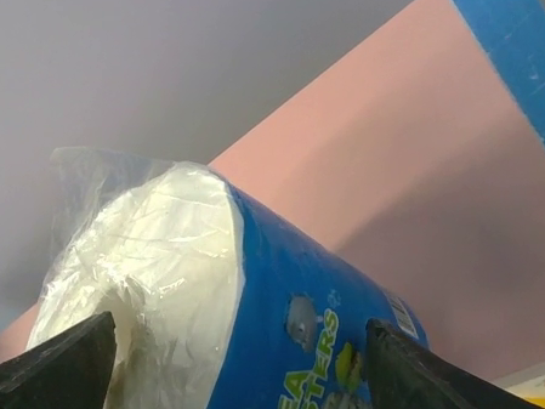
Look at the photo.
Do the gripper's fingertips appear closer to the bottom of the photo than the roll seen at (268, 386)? No.
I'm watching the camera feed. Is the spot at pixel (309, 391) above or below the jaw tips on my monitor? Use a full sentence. In the photo, the spot at pixel (309, 391) is below the jaw tips.
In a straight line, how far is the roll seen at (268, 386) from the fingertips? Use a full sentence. The gap from the gripper tips to the roll seen at (268, 386) is around 2.5 cm.
